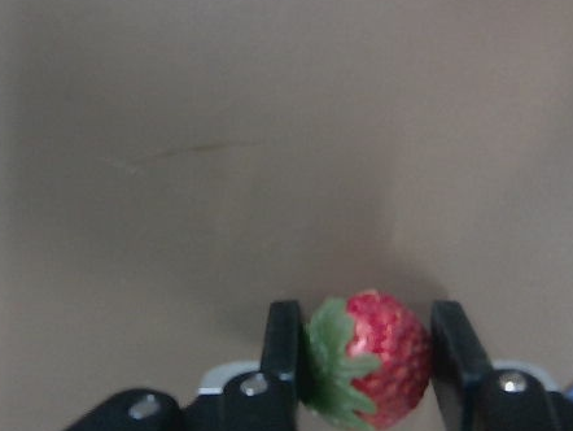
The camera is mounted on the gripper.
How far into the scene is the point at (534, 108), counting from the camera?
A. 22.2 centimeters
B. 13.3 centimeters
B
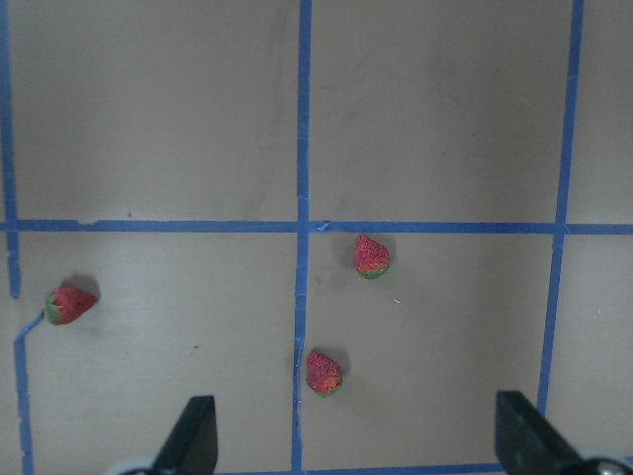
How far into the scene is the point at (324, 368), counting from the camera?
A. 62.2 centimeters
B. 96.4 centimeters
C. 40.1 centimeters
C
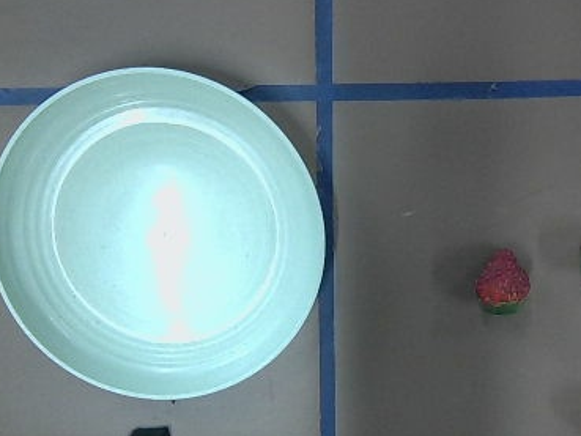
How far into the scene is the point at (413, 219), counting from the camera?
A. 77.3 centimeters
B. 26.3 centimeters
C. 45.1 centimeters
C
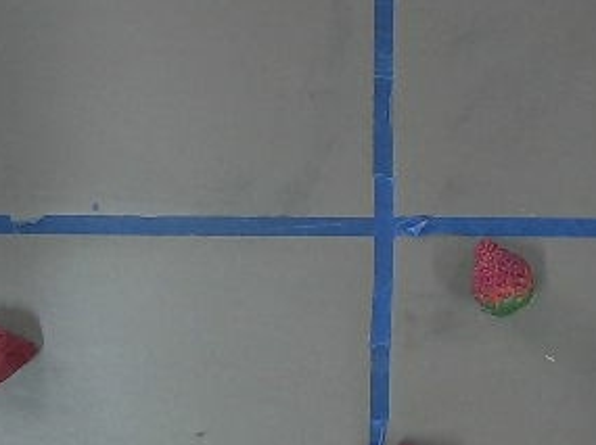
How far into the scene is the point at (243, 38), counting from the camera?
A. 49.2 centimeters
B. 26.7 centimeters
A
